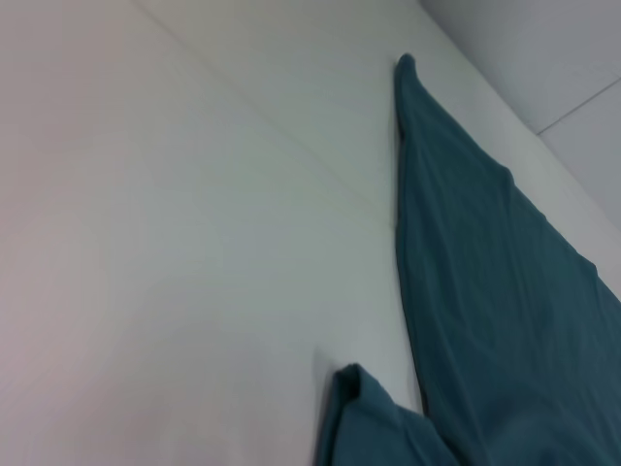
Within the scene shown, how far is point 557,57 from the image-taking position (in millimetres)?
879

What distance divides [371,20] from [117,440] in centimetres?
53.6

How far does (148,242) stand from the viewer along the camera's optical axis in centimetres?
22.1

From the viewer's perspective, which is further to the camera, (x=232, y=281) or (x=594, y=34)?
(x=594, y=34)

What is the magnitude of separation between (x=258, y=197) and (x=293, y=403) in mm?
105

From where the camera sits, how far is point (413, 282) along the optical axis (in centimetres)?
35.9

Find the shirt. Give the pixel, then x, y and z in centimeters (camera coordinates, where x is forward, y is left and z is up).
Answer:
[466, 262], at (44.4, -12.1, -1.9)

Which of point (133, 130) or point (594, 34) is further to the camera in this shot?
point (594, 34)

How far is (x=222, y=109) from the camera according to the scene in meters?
0.311

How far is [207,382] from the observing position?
20.6 cm

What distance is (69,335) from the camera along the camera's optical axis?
0.583 ft

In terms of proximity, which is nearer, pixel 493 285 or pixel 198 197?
pixel 198 197

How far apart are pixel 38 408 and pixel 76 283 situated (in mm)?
42

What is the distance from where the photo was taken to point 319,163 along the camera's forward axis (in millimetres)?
361

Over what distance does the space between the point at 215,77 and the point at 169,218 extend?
118mm

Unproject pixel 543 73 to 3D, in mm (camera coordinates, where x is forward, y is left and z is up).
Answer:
(896, -359, 247)

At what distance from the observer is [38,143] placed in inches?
8.20

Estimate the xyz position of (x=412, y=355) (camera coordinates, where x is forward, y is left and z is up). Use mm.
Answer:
(320, -58, -64)
